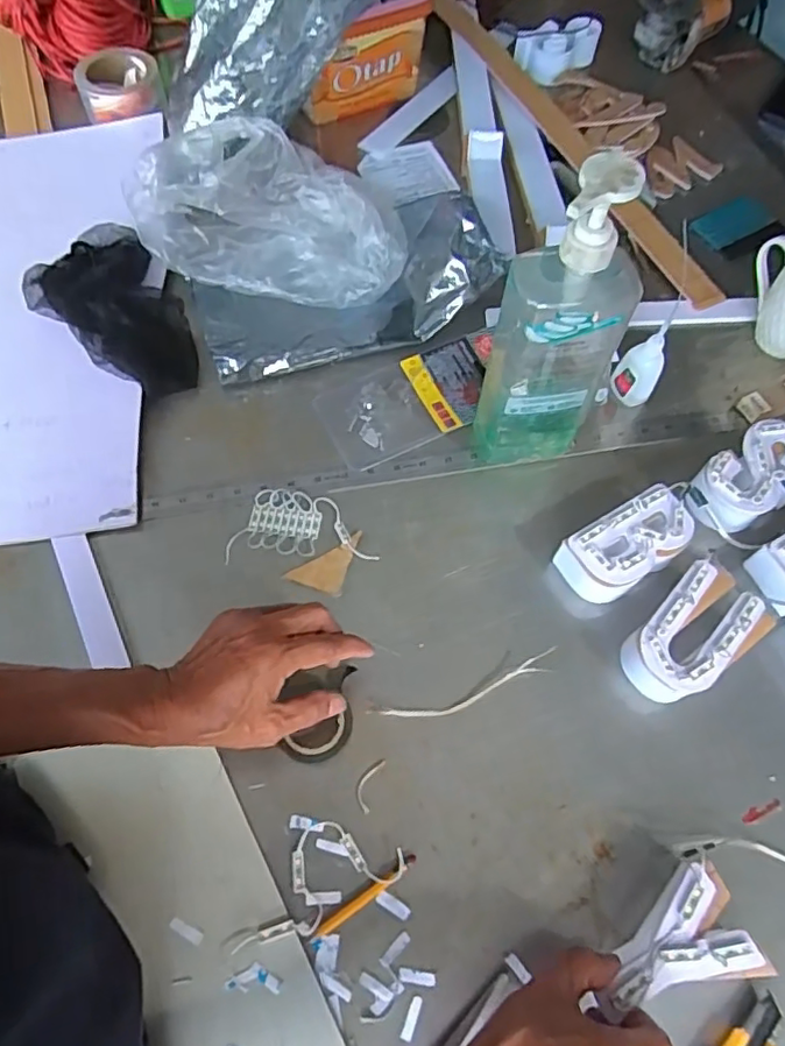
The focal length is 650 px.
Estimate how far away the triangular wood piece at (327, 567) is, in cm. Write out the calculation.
Endpoints: (283, 578), (361, 533)
Real size ≈ 8.0 cm
Apparent size = √((361 − 283)² + (578 − 533)²) = 90 px
Depth = focal length × real size ÷ apparent size = 650 × 8.0 ÷ 90 = 57.8 cm
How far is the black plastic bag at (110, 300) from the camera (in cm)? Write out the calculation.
Endpoints: (81, 234), (186, 391)
Real size ≈ 19.5 cm
Apparent size = √((186 − 81)² + (391 − 234)²) = 189 px
Depth = focal length × real size ÷ apparent size = 650 × 19.5 ÷ 189 = 67.1 cm
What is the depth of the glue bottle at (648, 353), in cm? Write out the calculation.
Endpoints: (681, 297), (617, 400)
Real size ≈ 11.8 cm
Apparent size = √((681 − 617)² + (400 − 297)²) = 121 px
Depth = focal length × real size ÷ apparent size = 650 × 11.8 ÷ 121 = 63.4 cm
